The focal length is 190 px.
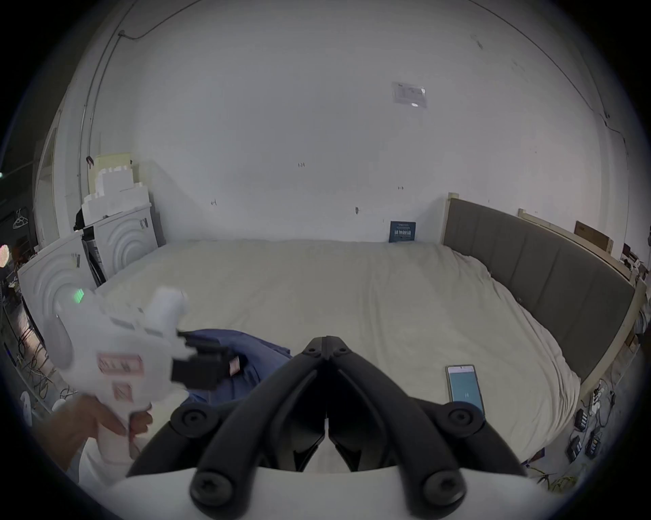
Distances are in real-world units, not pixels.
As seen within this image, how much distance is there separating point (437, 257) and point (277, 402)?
3.244ft

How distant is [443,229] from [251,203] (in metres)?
1.263

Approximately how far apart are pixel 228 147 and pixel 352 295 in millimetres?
1196

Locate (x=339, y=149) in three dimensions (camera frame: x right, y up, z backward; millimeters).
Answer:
(86, 657, -1016)

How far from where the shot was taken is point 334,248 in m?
1.019

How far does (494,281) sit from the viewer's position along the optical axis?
1.842 ft

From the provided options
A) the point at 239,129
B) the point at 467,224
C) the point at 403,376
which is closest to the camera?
the point at 403,376

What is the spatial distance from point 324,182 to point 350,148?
0.263 metres

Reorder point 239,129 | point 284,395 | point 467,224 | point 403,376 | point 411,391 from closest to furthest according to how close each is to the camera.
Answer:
point 284,395
point 411,391
point 403,376
point 467,224
point 239,129

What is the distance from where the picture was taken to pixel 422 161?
100.0cm

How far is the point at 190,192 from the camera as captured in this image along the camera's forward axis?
114.3 cm

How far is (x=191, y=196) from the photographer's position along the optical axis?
3.783 ft

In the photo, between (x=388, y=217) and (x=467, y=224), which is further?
(x=388, y=217)

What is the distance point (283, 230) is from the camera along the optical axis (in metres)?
1.224

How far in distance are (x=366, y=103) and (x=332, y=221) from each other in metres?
0.782

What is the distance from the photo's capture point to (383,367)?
1.191 ft

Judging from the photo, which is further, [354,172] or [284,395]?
[354,172]

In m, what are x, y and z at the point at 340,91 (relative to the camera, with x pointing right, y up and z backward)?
(0.092, 1.017, -0.859)

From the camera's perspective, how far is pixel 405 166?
3.368ft

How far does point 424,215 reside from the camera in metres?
1.135

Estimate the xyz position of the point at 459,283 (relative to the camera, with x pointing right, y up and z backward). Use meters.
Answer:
(0.514, -0.087, -0.617)

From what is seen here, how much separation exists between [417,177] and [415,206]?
0.619ft
